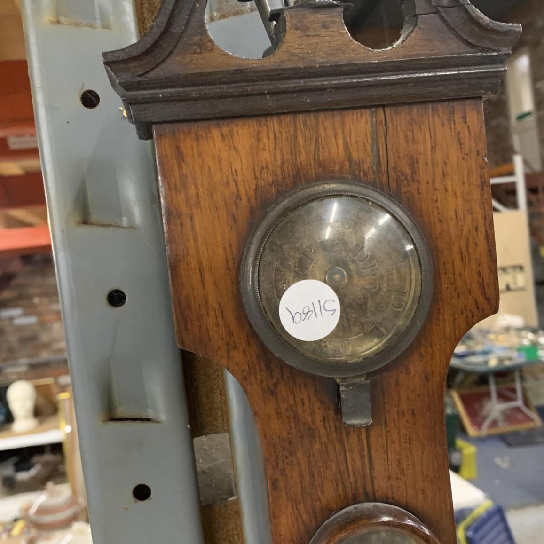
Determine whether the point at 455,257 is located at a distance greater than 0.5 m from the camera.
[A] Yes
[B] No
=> [A]
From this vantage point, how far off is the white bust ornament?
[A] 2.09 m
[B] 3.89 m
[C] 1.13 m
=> [B]
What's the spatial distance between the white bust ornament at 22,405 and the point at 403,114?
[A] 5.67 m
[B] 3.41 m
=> [B]
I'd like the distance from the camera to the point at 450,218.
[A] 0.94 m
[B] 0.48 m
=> [A]
